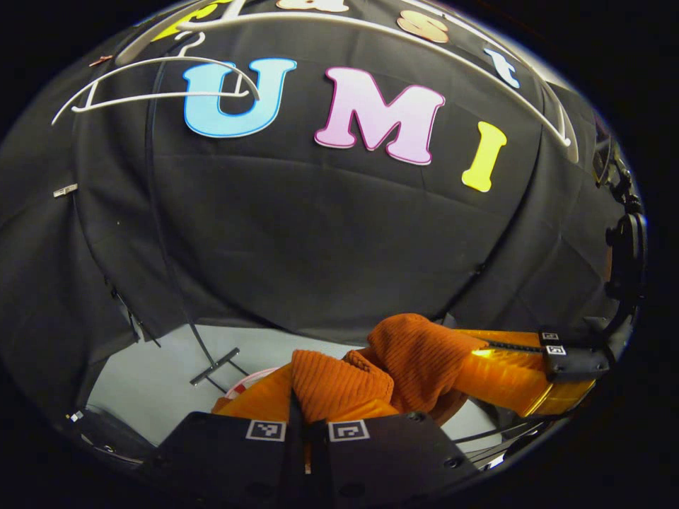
With the spot at <396, 150> set to zero depth, the spot at <210, 245> sits at 14.5 centimeters.
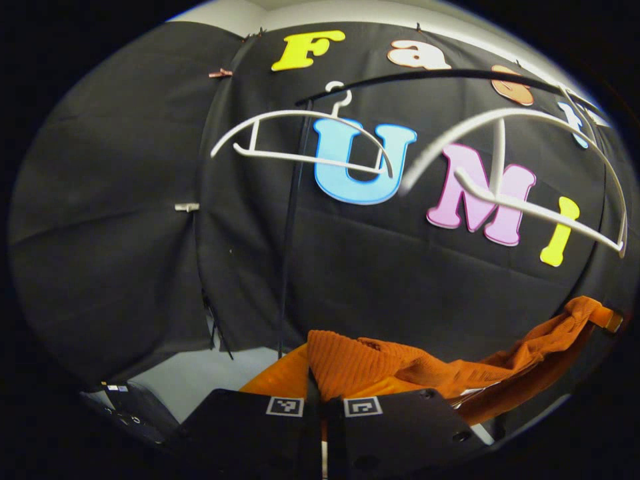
With the spot at <158, 333> set to zero depth, the spot at <205, 349> sits at 22.0 centimeters.
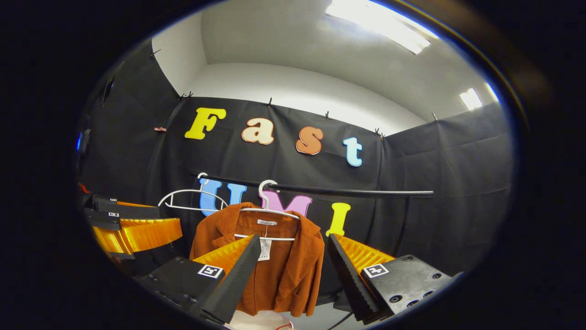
With the spot at <274, 266> set to zero depth, the spot at <330, 226> sits at 53.7 centimeters.
